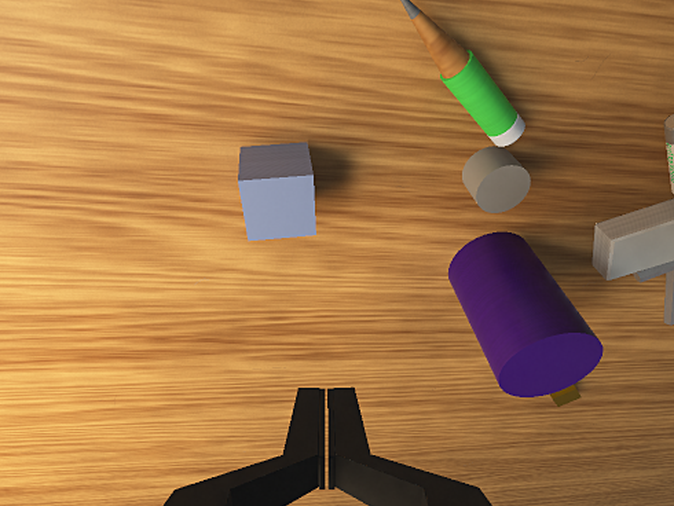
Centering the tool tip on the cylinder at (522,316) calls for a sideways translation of 4 inches right.
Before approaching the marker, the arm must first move 2 inches right and 3 inches up.
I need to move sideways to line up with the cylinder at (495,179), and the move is 3 inches right.
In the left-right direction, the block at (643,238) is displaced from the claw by 7 inches right.
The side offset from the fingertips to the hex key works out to 9 inches right.
